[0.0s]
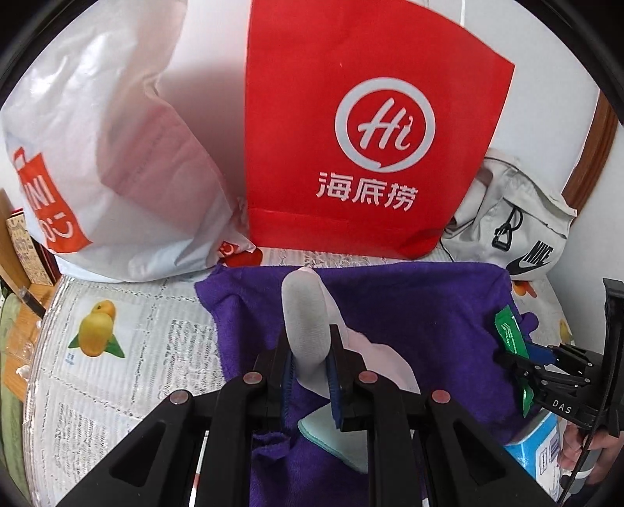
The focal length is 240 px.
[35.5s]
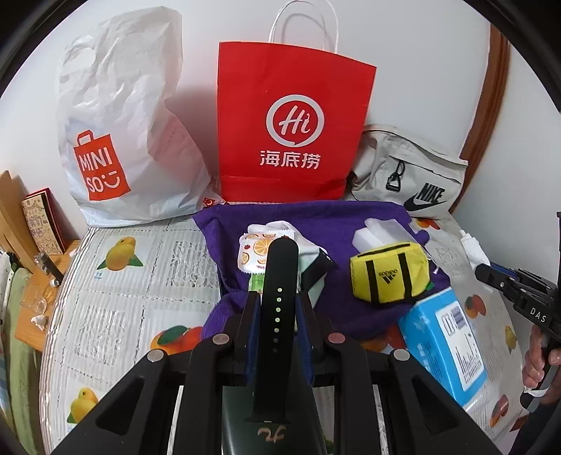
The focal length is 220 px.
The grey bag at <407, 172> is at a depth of 0.35 metres.
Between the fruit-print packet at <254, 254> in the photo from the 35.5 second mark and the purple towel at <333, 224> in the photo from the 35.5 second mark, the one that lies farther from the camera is the purple towel.
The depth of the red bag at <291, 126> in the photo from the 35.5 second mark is 0.28 metres.
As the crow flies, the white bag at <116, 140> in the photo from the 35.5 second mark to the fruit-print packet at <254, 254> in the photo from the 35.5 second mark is 0.22 metres.
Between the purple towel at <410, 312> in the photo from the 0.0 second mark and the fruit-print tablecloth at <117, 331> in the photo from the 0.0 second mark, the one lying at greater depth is the purple towel.
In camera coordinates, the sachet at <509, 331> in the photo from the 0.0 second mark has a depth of 0.19 metres.
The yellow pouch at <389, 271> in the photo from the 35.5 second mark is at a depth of 0.26 metres.
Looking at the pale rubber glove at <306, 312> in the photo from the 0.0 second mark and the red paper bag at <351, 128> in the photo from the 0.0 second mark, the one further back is the red paper bag.
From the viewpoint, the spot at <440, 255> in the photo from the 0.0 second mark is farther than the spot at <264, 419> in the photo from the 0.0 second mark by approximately 0.25 metres.
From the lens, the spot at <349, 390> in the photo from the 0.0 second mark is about 0.07 metres away.
